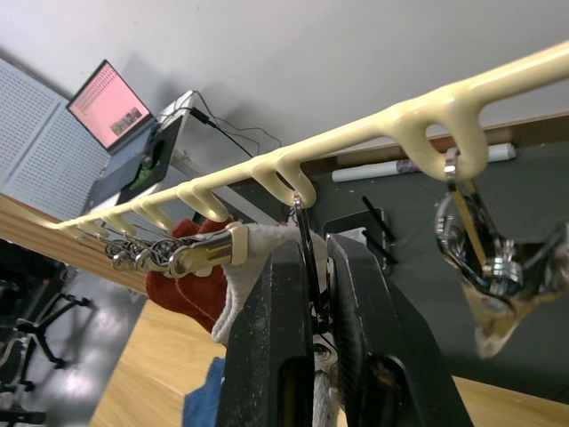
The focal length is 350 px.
Query: Which of the point at (148, 411) and the clip at (307, 241) is at the greater distance from the camera?
(A) the point at (148, 411)
(B) the clip at (307, 241)
Result: A
Query: What's the camera's distance to the point at (204, 378)?
(A) 166.3 centimeters
(B) 42.3 centimeters
(C) 83.9 centimeters
Result: B
Query: i need the depth for the point at (282, 166)
(A) 9.6 centimeters
(B) 13.8 centimeters
Result: A
Query: which one is more distant the point at (52, 121) or the point at (144, 153)
(A) the point at (52, 121)
(B) the point at (144, 153)
Result: A
